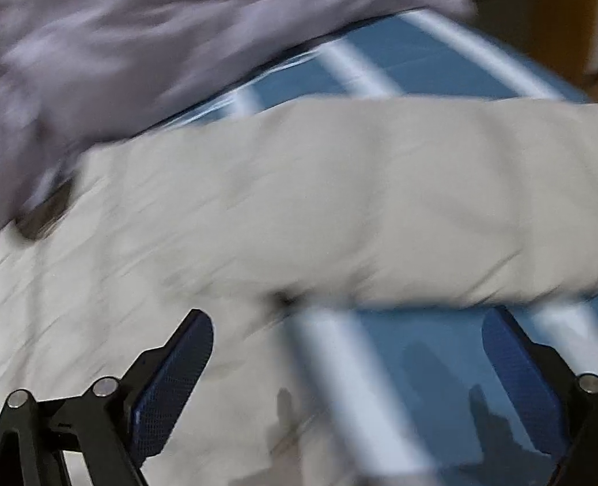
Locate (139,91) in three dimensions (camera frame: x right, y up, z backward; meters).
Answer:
(-0.195, 0.172, -0.363)

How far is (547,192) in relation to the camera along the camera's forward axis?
197mm

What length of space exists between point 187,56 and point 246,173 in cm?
18.4

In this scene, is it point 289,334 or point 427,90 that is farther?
point 427,90

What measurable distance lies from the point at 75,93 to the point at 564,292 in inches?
20.76

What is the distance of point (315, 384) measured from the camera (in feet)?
0.706

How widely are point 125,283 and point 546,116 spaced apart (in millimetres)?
403

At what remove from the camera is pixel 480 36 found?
349 millimetres

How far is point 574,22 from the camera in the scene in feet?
2.518

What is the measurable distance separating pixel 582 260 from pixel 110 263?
396mm

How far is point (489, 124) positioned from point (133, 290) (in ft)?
1.092

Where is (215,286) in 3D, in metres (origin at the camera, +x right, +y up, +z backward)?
(-0.059, -0.031, -0.241)

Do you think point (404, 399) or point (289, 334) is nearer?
point (404, 399)

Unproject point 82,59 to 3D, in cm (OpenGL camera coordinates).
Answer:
(-27.2, 20.8, -32.6)

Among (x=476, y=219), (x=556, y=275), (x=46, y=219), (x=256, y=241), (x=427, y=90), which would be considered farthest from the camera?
(x=46, y=219)

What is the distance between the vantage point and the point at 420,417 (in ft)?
0.612

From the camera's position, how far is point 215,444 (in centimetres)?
18.6

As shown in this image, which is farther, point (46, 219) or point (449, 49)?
point (46, 219)

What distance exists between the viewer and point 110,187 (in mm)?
369

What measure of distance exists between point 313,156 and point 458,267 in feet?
0.458

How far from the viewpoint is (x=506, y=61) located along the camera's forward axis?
1.016ft

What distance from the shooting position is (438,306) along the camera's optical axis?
218mm

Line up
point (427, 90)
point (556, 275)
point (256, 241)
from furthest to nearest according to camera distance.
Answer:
point (427, 90) → point (256, 241) → point (556, 275)
